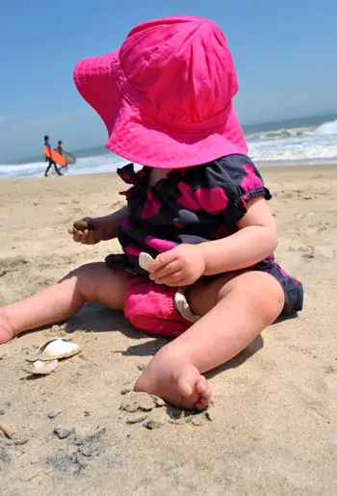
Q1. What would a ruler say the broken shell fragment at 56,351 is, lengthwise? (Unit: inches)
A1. My estimate is 3.1 inches.

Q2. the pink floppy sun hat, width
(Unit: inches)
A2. I'd put it at 9.8 inches.

